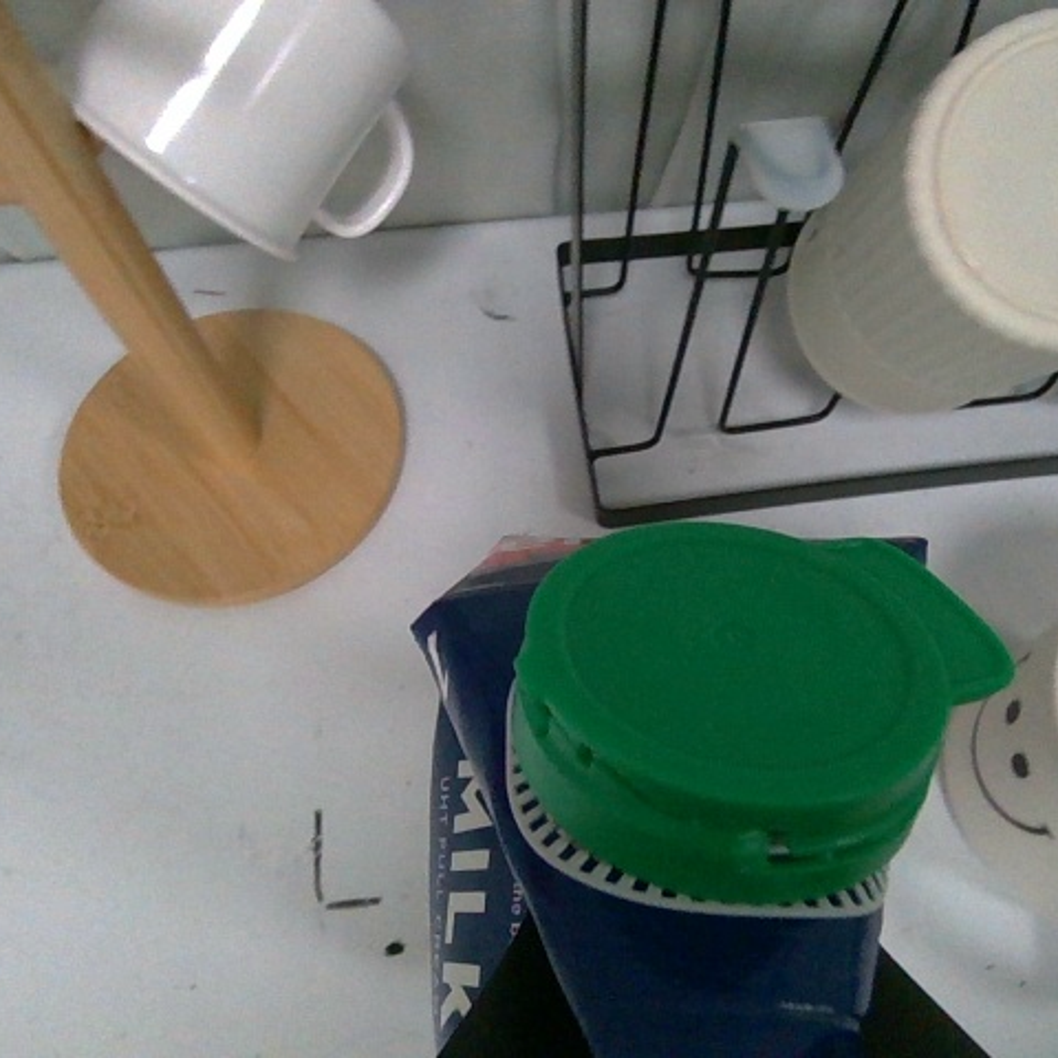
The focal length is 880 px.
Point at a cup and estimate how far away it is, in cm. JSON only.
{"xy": [243, 104], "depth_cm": 20.9}
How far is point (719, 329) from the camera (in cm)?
36.1
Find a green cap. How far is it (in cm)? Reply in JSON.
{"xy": [737, 693], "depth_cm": 6.3}
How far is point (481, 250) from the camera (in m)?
0.381
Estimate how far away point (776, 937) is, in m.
0.061
